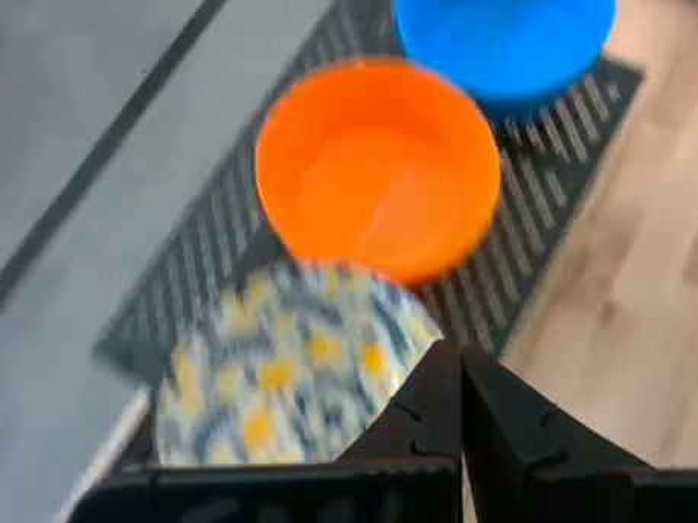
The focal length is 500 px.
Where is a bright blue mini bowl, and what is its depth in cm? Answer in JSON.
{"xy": [514, 48], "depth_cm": 30.0}
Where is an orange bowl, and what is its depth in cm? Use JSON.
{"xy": [378, 154], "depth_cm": 28.4}
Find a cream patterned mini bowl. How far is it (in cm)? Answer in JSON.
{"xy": [294, 360], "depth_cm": 23.4}
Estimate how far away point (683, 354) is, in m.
0.387
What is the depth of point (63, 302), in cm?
141.7
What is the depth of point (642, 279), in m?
0.406
